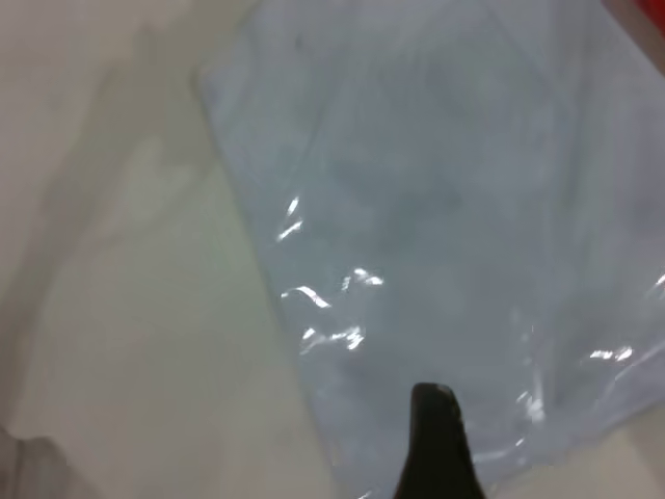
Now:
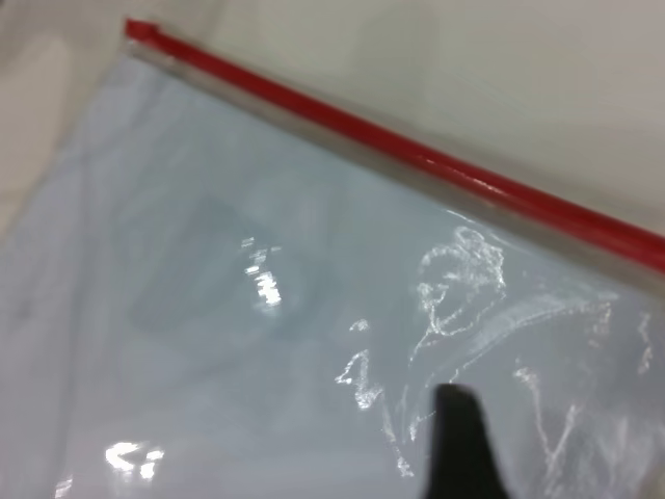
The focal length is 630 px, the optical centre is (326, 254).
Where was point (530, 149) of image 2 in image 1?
out of view
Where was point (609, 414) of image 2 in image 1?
out of view
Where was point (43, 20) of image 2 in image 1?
[185, 28]
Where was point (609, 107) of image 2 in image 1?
out of view
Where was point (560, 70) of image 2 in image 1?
out of view
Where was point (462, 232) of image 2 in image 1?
out of view
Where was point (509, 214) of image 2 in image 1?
out of view
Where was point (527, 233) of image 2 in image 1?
out of view
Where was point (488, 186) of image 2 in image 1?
out of view
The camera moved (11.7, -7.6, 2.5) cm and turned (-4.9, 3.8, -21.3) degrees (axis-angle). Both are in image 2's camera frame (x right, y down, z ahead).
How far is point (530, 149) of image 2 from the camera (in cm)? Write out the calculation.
Same point in image 1: out of view, so can't triangulate
Estimated depth: about 21.2 cm
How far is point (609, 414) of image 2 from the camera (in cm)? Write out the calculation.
Same point in image 1: out of view, so can't triangulate
Estimated depth: about 17.8 cm
